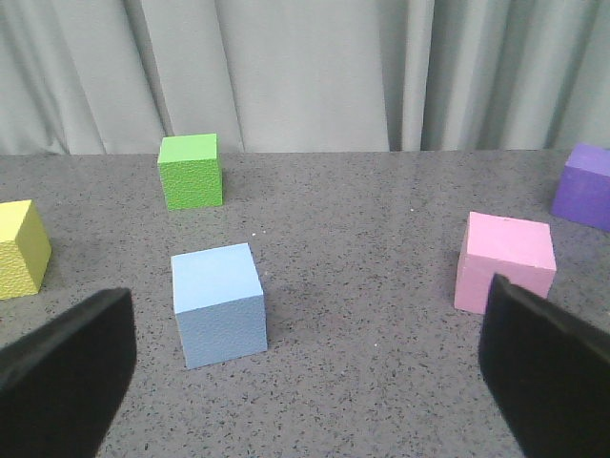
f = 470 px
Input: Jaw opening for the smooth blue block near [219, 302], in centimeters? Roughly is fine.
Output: 6 cm.
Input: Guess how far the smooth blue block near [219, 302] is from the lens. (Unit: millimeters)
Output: 318 mm.
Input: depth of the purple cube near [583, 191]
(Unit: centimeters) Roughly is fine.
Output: 47 cm.
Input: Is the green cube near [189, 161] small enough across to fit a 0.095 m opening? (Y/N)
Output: Y.
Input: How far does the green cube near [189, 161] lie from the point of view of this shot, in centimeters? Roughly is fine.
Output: 49 cm.
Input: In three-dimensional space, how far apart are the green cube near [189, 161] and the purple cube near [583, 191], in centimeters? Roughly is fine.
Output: 40 cm.
